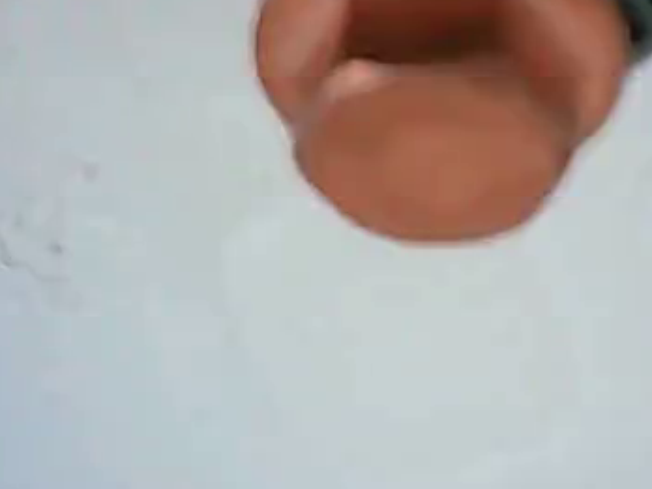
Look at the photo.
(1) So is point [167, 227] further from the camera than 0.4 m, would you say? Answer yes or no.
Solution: No
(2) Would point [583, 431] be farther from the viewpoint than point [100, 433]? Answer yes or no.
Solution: Yes
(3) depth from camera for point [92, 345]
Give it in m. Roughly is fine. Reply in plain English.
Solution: From the lens, point [92, 345] is about 0.26 m away.
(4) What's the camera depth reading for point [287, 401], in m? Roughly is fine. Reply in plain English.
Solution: Point [287, 401] lies at roughly 0.26 m from the camera.
